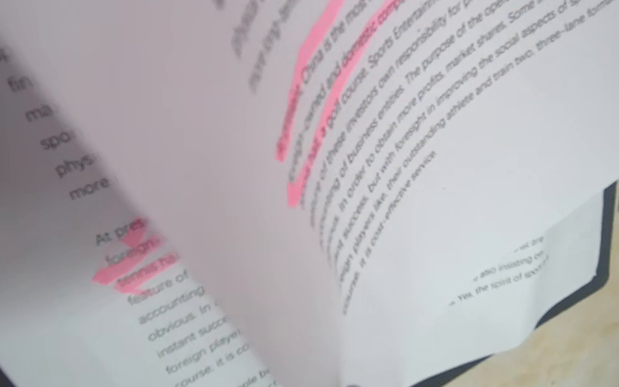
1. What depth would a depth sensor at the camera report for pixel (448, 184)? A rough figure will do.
14 cm
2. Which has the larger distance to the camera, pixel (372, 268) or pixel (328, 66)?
Pixel (372, 268)
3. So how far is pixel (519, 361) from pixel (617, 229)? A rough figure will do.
7 cm
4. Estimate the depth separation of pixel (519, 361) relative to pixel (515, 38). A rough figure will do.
8 cm
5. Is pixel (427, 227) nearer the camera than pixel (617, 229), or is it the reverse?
Pixel (427, 227)
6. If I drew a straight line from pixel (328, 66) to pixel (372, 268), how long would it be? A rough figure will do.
6 cm
